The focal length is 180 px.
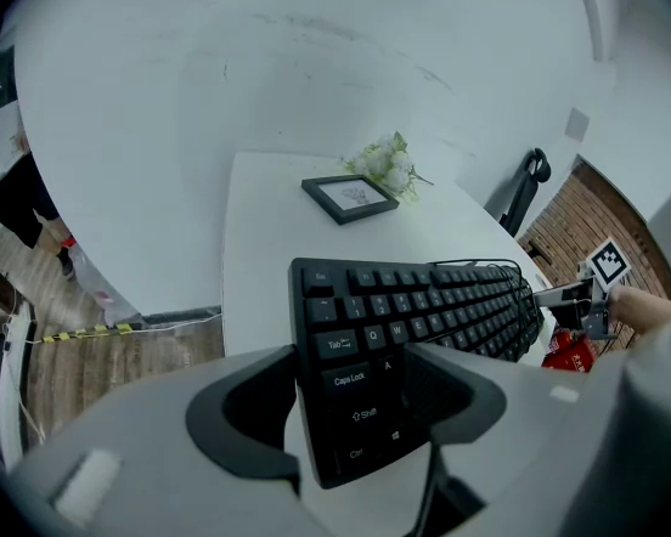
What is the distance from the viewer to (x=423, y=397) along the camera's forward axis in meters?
0.08

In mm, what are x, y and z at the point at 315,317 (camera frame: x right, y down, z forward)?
(-12, 28, 104)

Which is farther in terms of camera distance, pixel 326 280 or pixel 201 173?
pixel 201 173

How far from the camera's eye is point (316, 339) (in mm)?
101

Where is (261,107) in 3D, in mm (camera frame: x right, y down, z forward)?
(-156, -321, 285)

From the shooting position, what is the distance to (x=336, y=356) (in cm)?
9.9

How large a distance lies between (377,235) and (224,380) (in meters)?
0.26

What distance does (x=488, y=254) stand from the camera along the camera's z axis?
343mm

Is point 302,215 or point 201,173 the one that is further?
point 201,173

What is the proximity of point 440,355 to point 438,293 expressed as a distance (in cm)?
5.6

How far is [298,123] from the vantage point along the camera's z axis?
33.5 centimetres

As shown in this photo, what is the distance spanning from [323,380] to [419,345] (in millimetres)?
59

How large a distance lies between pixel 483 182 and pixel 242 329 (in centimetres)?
109.3

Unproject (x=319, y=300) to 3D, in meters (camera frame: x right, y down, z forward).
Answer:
(-0.010, 0.019, 0.108)

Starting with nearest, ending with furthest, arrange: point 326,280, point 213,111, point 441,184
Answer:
1. point 326,280
2. point 213,111
3. point 441,184

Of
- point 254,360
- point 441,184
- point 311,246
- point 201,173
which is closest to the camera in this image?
point 254,360

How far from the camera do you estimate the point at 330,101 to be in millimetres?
313

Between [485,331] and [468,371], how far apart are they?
9.4 centimetres

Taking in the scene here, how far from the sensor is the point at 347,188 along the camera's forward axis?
1.043ft

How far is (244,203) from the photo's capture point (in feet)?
0.80

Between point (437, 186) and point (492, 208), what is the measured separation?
2.674 feet

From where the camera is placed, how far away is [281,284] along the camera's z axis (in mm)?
185

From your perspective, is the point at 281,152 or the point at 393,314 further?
the point at 281,152
